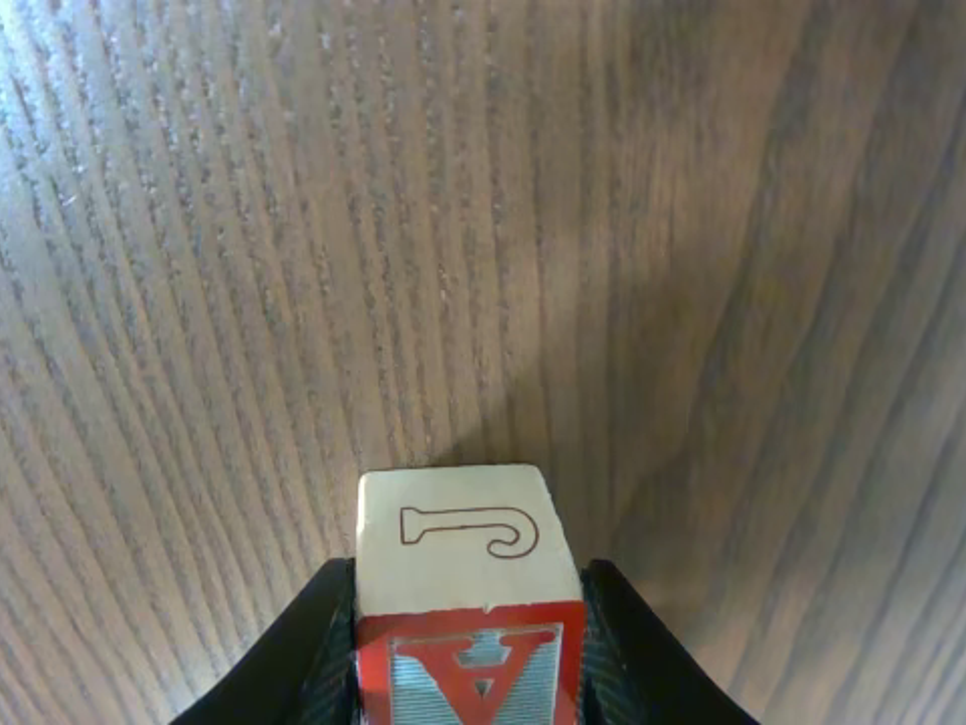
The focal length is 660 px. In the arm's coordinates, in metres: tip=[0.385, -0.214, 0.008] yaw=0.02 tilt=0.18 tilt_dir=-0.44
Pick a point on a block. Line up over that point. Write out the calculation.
Block: at (469, 603)
Where the gripper would land: (457, 595)
Offset right in the picture ~ 0.000 m
Offset up in the picture ~ 0.011 m
Picture right, in the arm's axes = (cos(yaw), sin(yaw)) = (cos(0.02), sin(0.02)) = (1.000, 0.020)
Picture up, in the arm's axes = (-sin(yaw), cos(yaw)) = (-0.020, 1.000)
Move = offset right * picture right + offset up * picture up = 0.000 * (1.000, 0.020) + 0.011 * (-0.020, 1.000) = (0.000, 0.011) m
New position = tip + move = (0.385, -0.214) + (0.000, 0.011) = (0.385, -0.203) m
Distance to move = sqrt(0.000**2 + 0.011**2) = 0.011 m
Already lined up (within 0.02 m)? 0.011 < 0.02, so yes
